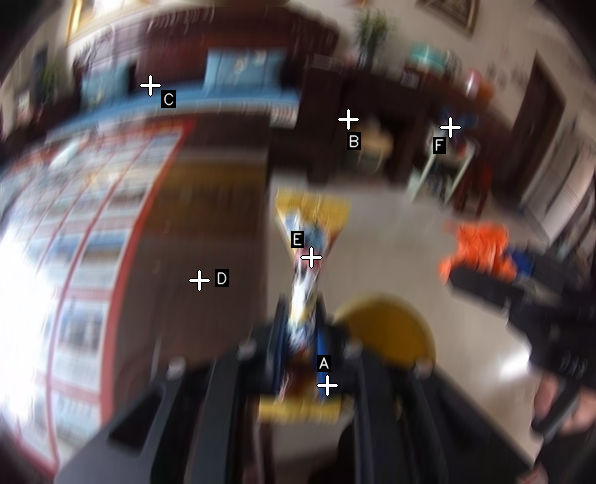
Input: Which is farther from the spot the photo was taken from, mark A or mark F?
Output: Mark F
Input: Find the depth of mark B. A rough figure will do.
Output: 1.07 metres
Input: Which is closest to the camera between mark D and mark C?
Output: Mark D
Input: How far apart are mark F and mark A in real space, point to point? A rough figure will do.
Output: 1.62 metres
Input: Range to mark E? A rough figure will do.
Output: 0.10 metres
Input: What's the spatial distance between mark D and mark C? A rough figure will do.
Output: 1.75 metres
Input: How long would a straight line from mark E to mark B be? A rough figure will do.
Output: 1.23 metres
